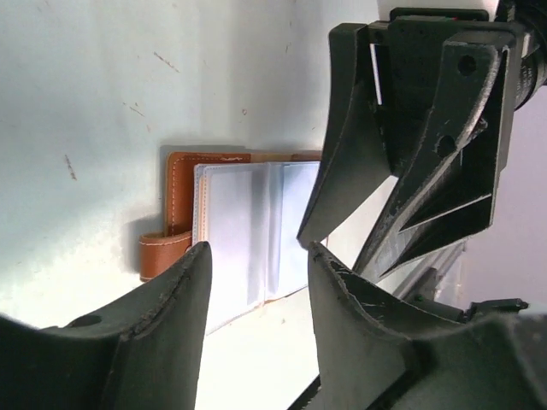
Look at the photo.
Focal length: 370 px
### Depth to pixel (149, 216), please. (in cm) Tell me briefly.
The depth of pixel (149, 216) is 17.8 cm.

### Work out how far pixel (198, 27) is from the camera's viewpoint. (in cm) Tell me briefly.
The estimated depth of pixel (198, 27) from the camera is 18.4 cm.

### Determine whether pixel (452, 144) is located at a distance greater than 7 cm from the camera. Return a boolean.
true

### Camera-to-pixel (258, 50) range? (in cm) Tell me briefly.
Looking through the camera, pixel (258, 50) is about 21.8 cm away.

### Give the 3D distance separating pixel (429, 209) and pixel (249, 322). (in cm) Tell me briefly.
In the real scene, pixel (429, 209) and pixel (249, 322) are separated by 14.0 cm, point to point.

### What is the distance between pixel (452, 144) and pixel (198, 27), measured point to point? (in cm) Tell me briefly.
distance from pixel (452, 144) to pixel (198, 27) is roughly 13.3 cm

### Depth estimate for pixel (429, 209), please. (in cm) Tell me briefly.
Pixel (429, 209) has a depth from the camera of 18.3 cm.

